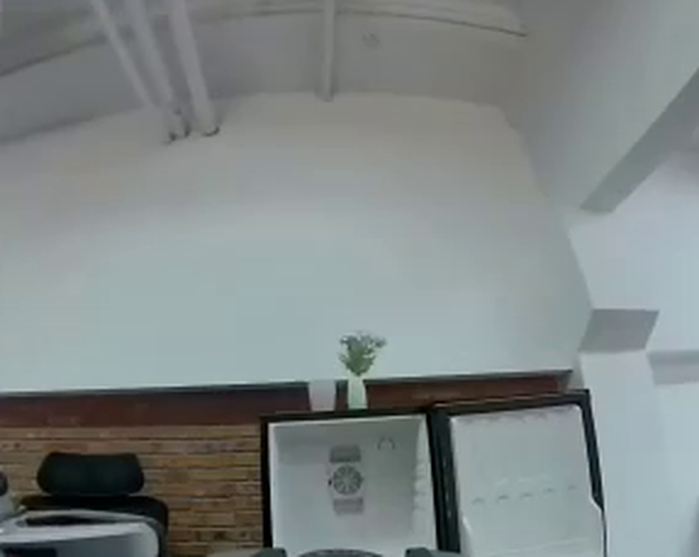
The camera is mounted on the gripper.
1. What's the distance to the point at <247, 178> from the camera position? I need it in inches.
70.5 in
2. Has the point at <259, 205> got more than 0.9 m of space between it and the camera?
yes
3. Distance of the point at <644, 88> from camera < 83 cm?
no
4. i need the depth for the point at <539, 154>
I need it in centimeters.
189.5 cm
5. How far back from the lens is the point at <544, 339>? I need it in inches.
58.8 in
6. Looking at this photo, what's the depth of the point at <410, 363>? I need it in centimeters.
140.6 cm
